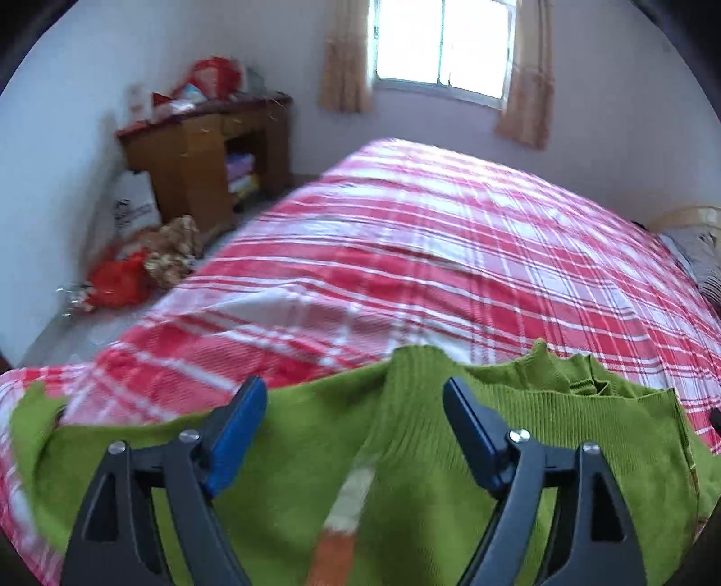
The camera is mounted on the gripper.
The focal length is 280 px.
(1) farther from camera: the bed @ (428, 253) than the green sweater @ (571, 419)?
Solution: yes
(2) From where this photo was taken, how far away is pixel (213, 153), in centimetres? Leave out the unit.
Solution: 116.2
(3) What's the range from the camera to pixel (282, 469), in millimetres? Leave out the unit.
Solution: 122
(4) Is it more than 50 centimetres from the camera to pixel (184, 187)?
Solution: yes
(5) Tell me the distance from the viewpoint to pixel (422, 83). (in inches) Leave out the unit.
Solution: 55.6
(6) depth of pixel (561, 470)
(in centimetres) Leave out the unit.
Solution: 5.4
